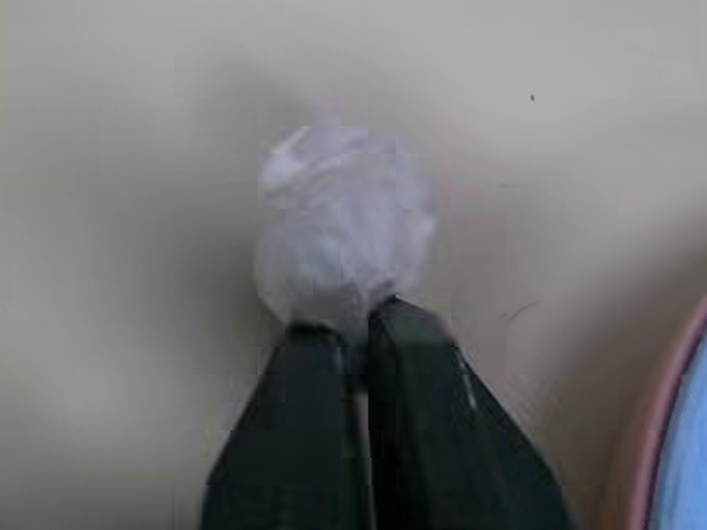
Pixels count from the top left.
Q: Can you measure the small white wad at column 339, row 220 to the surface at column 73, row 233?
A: About 42 millimetres, straight-line.
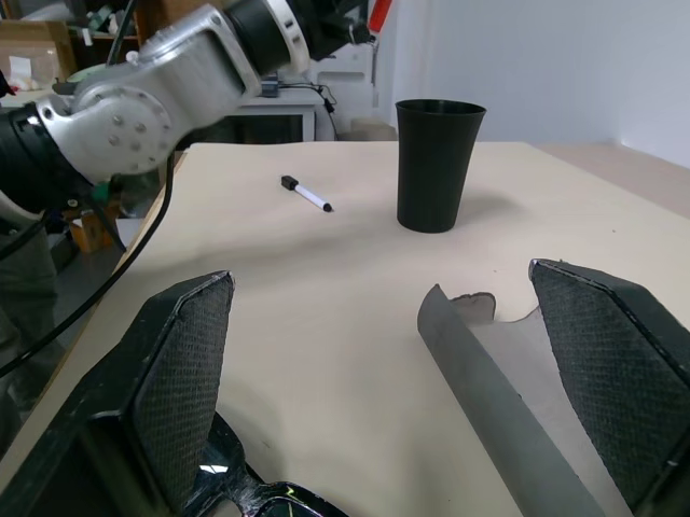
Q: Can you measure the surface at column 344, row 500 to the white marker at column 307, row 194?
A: About 349 millimetres, straight-line.
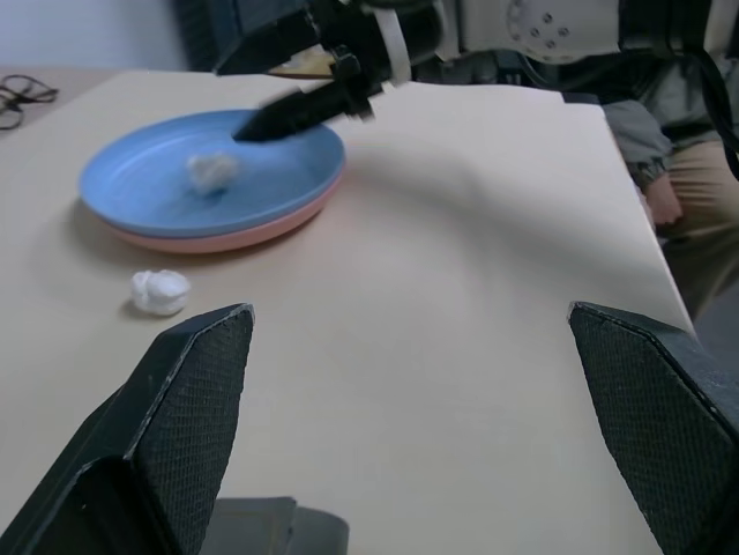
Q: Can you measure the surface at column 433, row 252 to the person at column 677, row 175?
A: About 801 millimetres, straight-line.
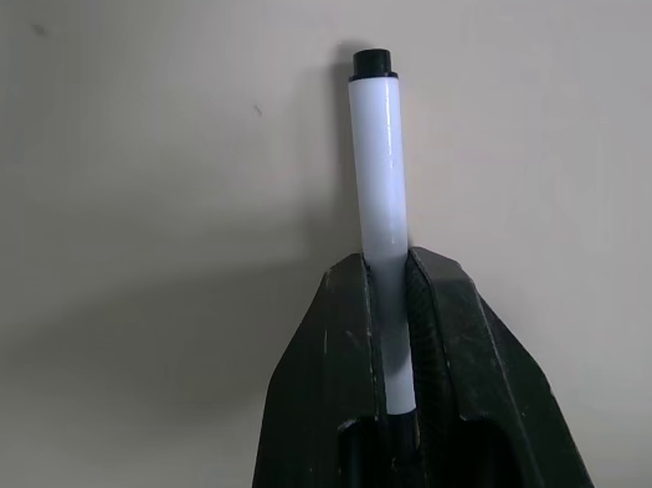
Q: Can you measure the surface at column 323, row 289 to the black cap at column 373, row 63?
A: About 41 millimetres, straight-line.
